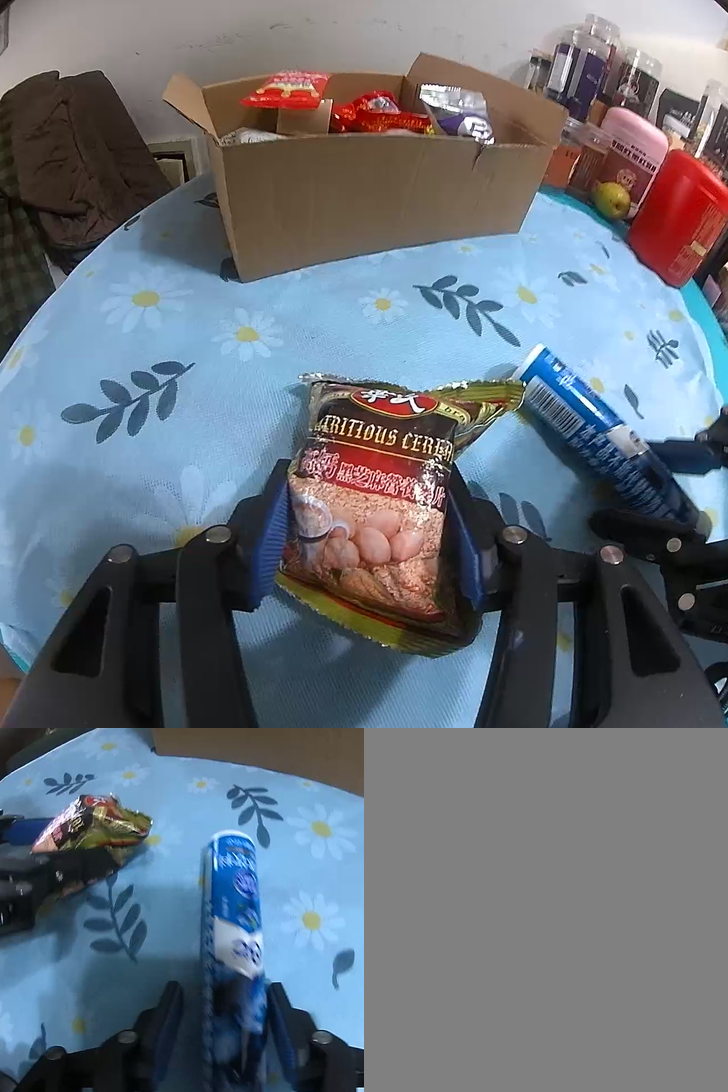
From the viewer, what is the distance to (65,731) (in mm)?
686

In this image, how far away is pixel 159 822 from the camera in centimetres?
17.6

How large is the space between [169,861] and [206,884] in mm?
42

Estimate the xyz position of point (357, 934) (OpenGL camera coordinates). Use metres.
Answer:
(0.100, -0.014, -0.120)

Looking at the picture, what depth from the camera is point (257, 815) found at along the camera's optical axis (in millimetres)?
167

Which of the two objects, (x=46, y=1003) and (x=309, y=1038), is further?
(x=46, y=1003)

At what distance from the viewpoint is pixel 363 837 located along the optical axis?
148mm

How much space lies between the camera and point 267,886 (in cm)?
14.2

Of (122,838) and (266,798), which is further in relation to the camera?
(266,798)

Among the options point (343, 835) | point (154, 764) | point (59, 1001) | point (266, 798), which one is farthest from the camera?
point (154, 764)

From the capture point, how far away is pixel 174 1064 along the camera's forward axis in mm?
106

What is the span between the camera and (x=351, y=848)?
14.6 cm

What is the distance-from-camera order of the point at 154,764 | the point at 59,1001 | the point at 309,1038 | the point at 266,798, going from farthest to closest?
1. the point at 154,764
2. the point at 266,798
3. the point at 59,1001
4. the point at 309,1038

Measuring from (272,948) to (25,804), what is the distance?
0.265 m

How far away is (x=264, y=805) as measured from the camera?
17.1 centimetres

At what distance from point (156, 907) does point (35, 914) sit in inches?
2.78

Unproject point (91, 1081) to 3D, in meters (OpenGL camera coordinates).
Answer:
(-0.033, -0.056, -0.067)

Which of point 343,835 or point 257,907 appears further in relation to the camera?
point 343,835

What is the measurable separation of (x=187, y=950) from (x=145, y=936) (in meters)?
0.026

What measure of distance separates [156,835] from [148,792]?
52 mm

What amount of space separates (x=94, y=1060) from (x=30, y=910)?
0.061m

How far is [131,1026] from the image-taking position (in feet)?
0.385

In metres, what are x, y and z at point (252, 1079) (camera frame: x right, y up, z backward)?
(0.024, -0.065, -0.078)
